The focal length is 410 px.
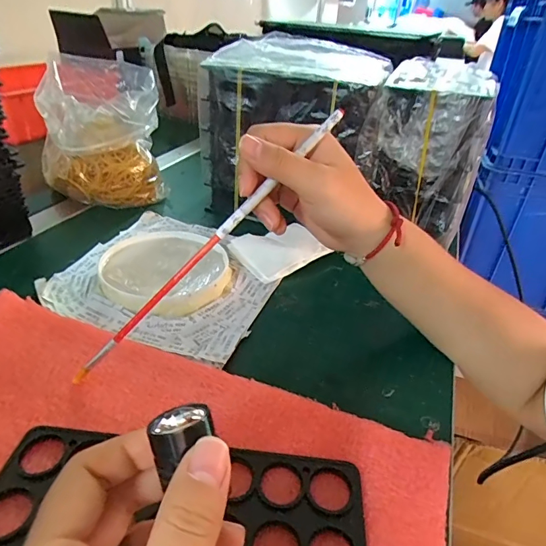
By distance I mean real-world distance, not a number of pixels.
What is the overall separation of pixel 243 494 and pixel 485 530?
597 millimetres

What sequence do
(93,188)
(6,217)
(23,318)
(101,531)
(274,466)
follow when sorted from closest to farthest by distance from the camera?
(101,531), (274,466), (23,318), (6,217), (93,188)

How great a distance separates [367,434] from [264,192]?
0.169 meters

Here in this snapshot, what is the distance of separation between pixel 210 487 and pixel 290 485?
114 mm

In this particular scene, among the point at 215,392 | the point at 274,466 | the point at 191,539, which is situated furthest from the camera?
the point at 215,392

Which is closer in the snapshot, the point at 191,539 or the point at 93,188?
the point at 191,539

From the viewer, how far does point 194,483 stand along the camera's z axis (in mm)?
132

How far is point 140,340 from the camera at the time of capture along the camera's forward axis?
328 mm

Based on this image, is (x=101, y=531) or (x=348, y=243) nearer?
(x=101, y=531)

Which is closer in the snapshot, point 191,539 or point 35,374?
point 191,539

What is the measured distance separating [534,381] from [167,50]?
2.725 ft

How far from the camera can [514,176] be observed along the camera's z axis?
74.9 cm

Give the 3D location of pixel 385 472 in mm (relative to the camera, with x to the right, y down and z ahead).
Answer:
(66, 117, 243)

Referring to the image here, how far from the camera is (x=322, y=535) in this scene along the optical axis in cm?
21.1

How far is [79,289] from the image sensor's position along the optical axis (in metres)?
0.379

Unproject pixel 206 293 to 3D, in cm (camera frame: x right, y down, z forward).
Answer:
(-6.0, 1.9, 37.1)

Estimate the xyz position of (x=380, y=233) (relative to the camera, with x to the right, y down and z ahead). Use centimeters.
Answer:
(7.4, -2.8, 28.6)

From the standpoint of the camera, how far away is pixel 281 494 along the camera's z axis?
226 millimetres

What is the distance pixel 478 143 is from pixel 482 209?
1.563 ft

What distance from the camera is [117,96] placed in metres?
0.528

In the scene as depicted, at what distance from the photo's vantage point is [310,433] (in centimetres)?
26.1

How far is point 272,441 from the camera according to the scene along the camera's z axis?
0.843 feet

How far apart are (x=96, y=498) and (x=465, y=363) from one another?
281 millimetres
